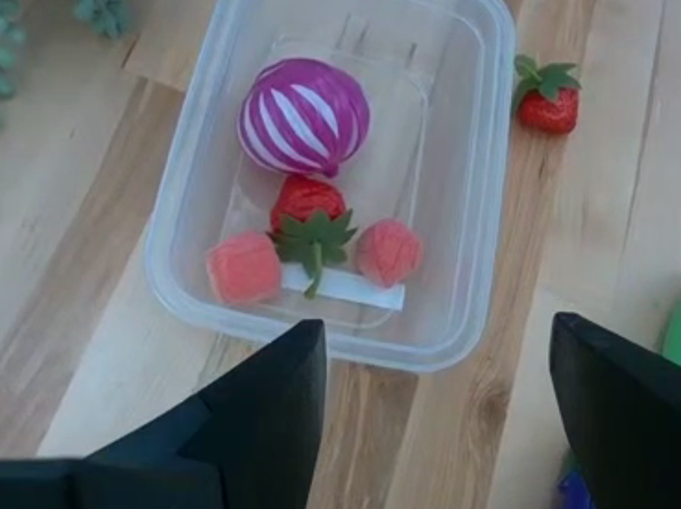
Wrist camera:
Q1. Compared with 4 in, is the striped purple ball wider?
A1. No.

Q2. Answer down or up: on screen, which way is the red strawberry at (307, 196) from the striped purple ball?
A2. Down.

